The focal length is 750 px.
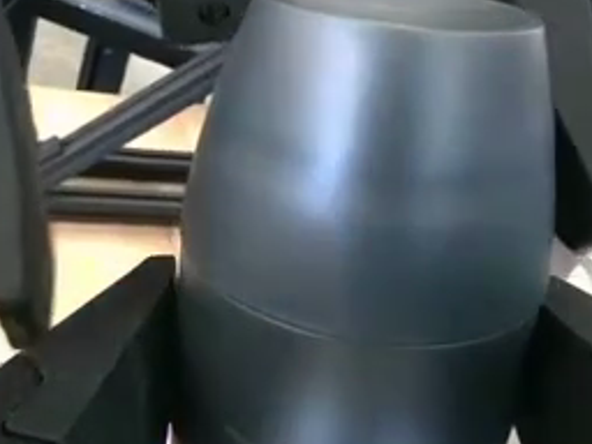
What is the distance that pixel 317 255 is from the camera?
3.04 inches

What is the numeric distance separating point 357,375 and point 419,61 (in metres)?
0.03

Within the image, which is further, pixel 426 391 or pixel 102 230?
pixel 102 230

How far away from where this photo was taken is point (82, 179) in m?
0.57

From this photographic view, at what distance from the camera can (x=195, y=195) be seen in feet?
0.29

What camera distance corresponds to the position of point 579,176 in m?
0.10

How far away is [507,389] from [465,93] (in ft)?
0.12

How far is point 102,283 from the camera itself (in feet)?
1.70

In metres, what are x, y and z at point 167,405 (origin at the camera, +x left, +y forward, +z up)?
(0.016, 0.096, -0.023)

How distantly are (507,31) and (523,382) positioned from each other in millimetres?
44

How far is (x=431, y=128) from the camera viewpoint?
0.244ft

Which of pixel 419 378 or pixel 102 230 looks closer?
pixel 419 378

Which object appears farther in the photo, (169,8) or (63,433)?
(169,8)

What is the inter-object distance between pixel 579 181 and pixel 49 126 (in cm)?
59.4

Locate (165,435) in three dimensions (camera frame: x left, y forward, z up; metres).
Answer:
(0.017, 0.096, -0.027)

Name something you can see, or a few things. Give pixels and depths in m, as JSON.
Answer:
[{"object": "smooth grey cylindrical tube", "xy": [366, 179], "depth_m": 0.075}]

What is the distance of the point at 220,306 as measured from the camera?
0.08 meters

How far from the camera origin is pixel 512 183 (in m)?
0.08
